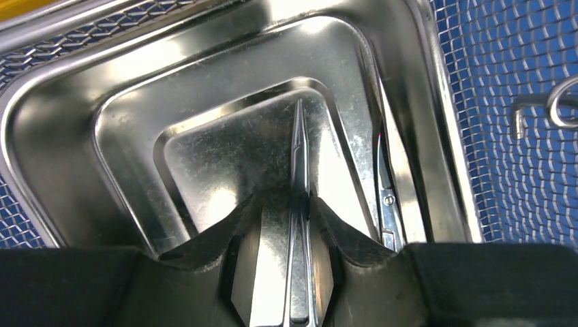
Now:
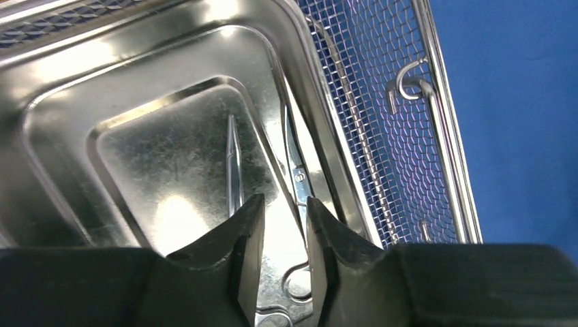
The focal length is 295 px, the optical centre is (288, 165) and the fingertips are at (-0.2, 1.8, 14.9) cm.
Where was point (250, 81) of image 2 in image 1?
[336, 84]
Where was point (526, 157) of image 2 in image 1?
out of view
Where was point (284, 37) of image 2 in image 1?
[391, 31]
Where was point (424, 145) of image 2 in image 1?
[561, 184]
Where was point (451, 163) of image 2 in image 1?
out of view
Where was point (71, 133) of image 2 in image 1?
[139, 136]
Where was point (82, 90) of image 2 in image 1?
[152, 91]
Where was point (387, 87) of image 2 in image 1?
[516, 104]
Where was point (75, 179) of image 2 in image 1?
[141, 187]
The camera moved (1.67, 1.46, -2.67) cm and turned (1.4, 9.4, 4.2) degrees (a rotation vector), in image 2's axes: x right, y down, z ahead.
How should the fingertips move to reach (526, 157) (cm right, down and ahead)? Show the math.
In image 1: out of view, so can't triangulate
Depth by eye ≈ 23.1 cm
Right of the camera ≈ 18.9 cm
Down from the camera ≈ -0.7 cm
Offset = (right, down, depth) - fingertips = (18.9, -0.7, 23.1) - (-0.2, 1.8, 14.9) = (19.1, -2.5, 8.2) cm
Is that point where the fingertips would close? no
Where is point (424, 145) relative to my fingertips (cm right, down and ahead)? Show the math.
In image 1: (561, 184)
Lens distortion: small
Without the rotation = (561, 184) rotated by (-1.4, -9.4, -4.2) degrees = (483, 172)
Disparity in x = 483 - 424 = 59 px
Pixels from centre = 483 - 288 = 195 px
Depth = (focal length · move right - pixels from centre · move ahead) / disparity = (295 · 1.67 - 195 · (-2.67)) / 59 = (492.65 - (-520.65)) / 59 = 1013.3 / 59 = 17.2 cm
Right of the camera = (x - centre x) · depth / focal length = (424 - 288) · 17.2 / 295 = 7.9 cm
Down from the camera = (y - centre y) · depth / focal length = (145 - 165) · 17.2 / 295 = -1.2 cm
Offset = (right, down, depth) - fingertips = (7.9, -1.2, 17.2) - (-0.2, 1.8, 14.9) = (8.1, -3.0, 2.3) cm
Is that point where the fingertips would close? no
